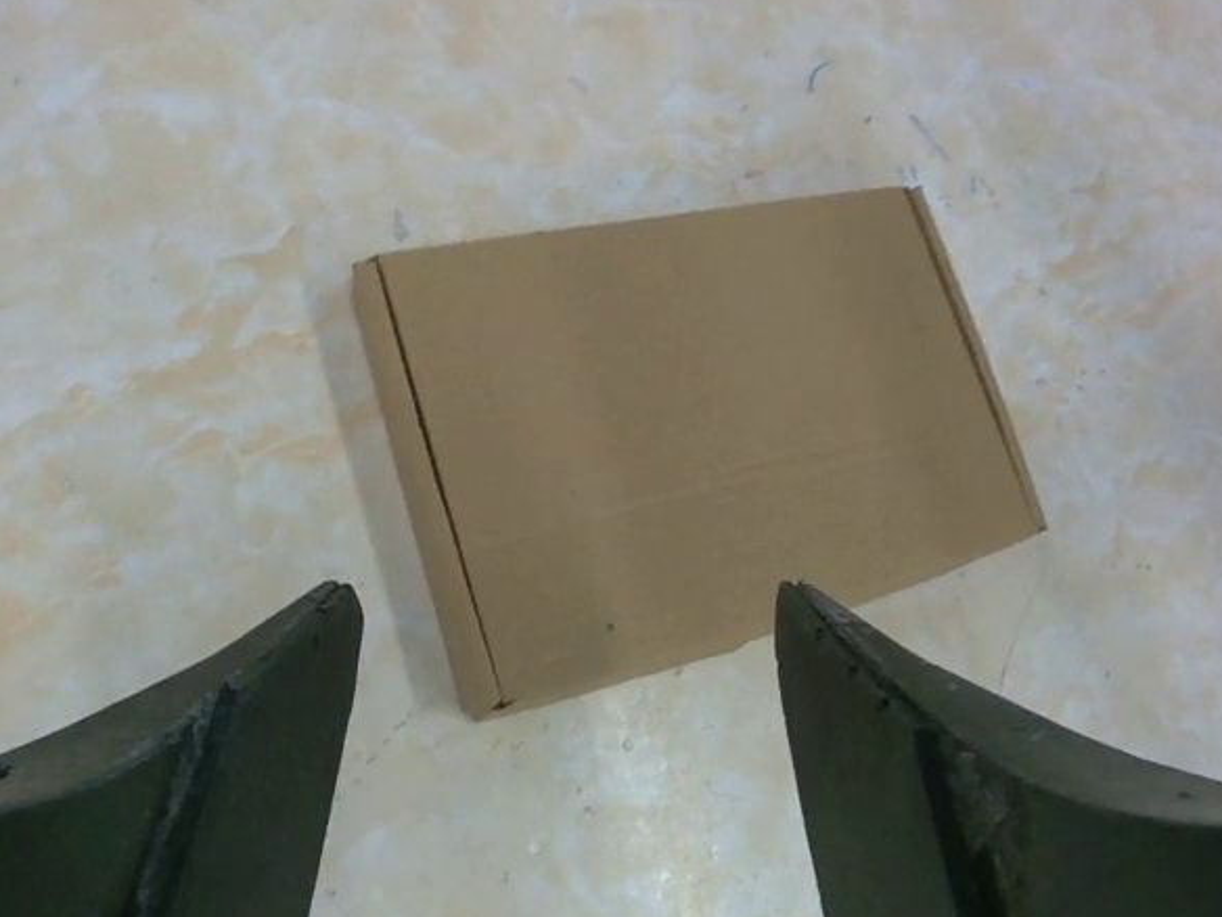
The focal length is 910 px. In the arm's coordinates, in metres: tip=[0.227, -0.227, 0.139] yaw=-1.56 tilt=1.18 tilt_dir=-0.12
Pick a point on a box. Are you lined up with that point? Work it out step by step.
Box: pixel (695, 415)
Where the gripper would land if lowered vertically: (452, 667)
Offset right in the image: about 0.069 m
Offset up in the image: about 0.076 m
Image right, in the arm's axes = (cos(yaw), sin(yaw)) = (cos(-1.56), sin(-1.56)) = (0.011, -1.000)
Image up, in the arm's axes = (-sin(yaw), cos(yaw)) = (1.000, 0.011)
Move = offset right * image right + offset up * image up = 0.069 * (0.011, -1.000) + 0.076 * (1.000, 0.011) = (0.077, -0.068) m
Goal = tip + move = (0.227, -0.227) + (0.077, -0.068) = (0.304, -0.295) m
Distance to move = sqrt(0.077^2 + (-0.068)^2) = 0.103 m
Lined up (within 0.02 m)? 0.103 >= 0.02, so no
